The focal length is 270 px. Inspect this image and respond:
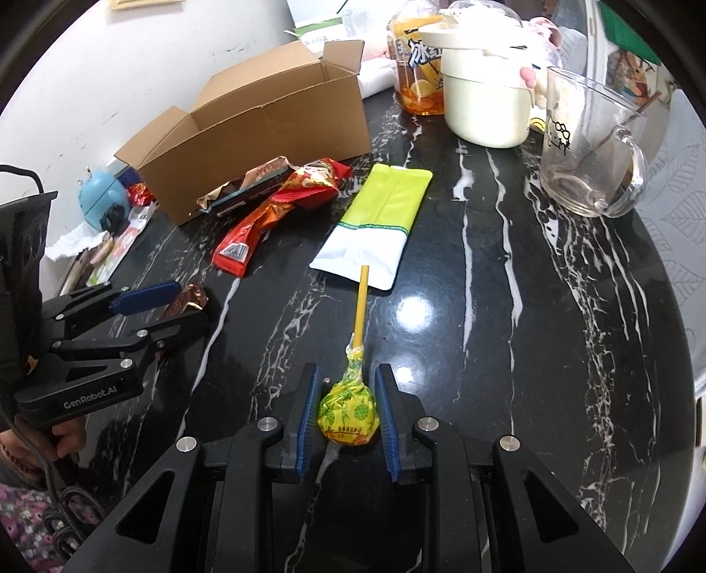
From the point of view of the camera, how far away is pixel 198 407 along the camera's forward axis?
139 millimetres

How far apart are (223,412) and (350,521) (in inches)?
3.56

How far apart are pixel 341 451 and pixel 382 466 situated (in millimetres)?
20

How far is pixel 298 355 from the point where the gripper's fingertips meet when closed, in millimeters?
33

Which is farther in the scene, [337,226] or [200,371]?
[337,226]

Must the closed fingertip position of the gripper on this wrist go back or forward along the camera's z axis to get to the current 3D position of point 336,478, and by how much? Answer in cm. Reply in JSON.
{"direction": "back", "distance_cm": 2.3}

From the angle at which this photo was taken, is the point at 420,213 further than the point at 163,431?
Yes

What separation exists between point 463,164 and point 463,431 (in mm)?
222

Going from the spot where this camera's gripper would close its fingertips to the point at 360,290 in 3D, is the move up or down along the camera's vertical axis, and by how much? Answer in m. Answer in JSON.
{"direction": "up", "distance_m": 0.042}

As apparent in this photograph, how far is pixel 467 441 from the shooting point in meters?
0.071

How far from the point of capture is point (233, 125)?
18.5 cm

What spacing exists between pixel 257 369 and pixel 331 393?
0.058 metres

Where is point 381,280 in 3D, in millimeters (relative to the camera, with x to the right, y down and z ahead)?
(20, -12, 154)

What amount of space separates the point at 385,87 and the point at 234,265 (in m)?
0.431

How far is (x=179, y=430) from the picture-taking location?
13.2cm

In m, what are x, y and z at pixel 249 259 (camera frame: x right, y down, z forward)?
(-0.075, -0.032, 0.197)

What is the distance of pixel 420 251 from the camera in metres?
0.167

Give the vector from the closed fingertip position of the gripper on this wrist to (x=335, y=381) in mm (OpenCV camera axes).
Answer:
(-7, 4, 4)

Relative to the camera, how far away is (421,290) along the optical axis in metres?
0.152

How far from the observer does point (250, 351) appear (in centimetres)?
15.3

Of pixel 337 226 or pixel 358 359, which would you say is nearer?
pixel 358 359

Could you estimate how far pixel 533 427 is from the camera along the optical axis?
97mm

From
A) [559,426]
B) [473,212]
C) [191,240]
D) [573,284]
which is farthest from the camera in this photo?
[191,240]

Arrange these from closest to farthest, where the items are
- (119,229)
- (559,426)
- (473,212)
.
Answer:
(559,426) → (473,212) → (119,229)

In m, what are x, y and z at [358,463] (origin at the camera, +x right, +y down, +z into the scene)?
(0.005, 0.075, 0.109)

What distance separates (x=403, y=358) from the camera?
0.435 feet

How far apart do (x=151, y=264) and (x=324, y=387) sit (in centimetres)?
23.9
